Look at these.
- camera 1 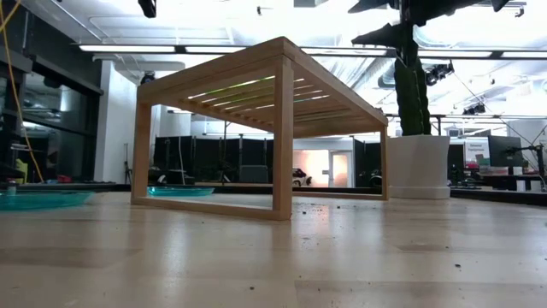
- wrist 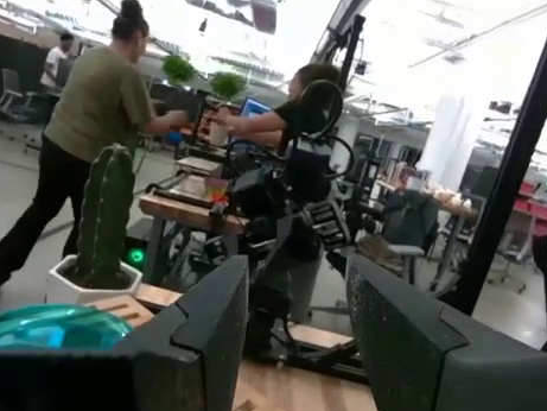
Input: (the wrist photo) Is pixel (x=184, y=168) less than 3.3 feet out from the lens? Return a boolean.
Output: False
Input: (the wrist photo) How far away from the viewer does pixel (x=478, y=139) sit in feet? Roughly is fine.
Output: About 16 feet
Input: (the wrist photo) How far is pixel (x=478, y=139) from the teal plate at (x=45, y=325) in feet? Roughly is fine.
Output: About 18 feet
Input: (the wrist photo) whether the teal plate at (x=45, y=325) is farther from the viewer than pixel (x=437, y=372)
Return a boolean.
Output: True
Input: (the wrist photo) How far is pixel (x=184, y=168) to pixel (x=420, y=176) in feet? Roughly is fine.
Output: About 11 feet
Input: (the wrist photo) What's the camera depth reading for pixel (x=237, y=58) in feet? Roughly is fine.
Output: About 17 feet
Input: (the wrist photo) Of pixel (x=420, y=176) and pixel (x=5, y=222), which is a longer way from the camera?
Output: Pixel (x=420, y=176)
